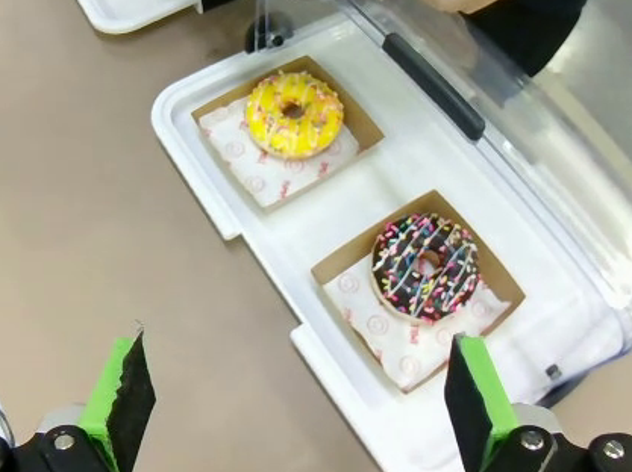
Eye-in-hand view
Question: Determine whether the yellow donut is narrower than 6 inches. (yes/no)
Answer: Yes

